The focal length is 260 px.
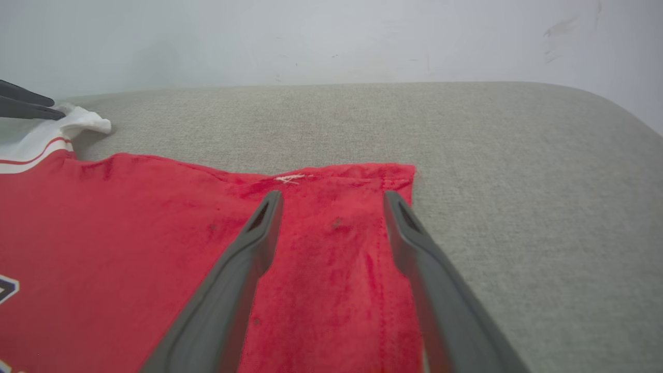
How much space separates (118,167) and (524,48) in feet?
1.928

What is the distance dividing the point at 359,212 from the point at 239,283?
0.091 meters

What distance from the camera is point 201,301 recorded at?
6.2 centimetres

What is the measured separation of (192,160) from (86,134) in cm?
14.8

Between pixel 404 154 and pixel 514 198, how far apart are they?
80 millimetres

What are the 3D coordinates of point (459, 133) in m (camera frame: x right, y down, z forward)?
(0.113, -0.044, 0.220)

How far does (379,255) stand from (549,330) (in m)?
0.086

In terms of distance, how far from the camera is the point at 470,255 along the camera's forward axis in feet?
0.460

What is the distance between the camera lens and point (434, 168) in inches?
7.44

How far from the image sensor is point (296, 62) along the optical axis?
457 mm

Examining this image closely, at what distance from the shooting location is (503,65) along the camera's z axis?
0.440 m

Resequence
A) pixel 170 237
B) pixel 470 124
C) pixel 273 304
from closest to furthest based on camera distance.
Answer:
1. pixel 273 304
2. pixel 170 237
3. pixel 470 124

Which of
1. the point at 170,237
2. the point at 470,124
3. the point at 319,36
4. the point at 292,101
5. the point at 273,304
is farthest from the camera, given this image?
the point at 319,36

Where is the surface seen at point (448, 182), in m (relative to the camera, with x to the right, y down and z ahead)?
(0.083, -0.001, 0.178)

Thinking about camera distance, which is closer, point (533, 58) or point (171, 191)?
point (171, 191)

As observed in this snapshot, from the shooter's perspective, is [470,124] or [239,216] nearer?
[239,216]

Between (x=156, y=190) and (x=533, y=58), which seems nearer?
(x=156, y=190)

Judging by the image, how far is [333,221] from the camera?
14.4 cm

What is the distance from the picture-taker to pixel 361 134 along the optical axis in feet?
0.733

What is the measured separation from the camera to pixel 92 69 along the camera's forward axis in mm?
478

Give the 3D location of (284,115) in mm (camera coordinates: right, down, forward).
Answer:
(-46, -69, 255)

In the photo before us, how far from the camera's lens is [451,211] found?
6.35 inches

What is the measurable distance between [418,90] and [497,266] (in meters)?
0.224
